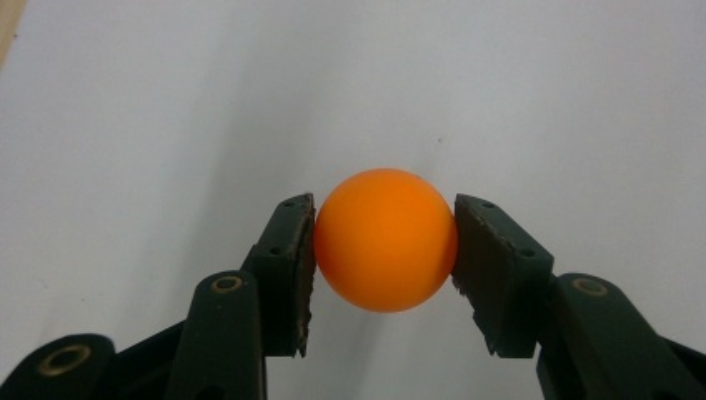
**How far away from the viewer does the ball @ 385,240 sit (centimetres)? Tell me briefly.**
Approximately 7.8 centimeters.

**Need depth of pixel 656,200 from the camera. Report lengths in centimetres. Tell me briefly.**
Somewhere near 15.6 centimeters.

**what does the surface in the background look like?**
plain, pale grey or white

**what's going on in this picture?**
a dark two-fingered gripper is holding a plain orange ball in front of a pale, mostly empty surface.

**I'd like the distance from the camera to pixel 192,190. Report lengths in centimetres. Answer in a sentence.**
The camera is 18.9 centimeters from pixel 192,190.

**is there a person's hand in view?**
no, no hand in view

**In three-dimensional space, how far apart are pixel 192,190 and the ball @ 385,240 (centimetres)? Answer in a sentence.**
It comes to 14.4 centimeters.

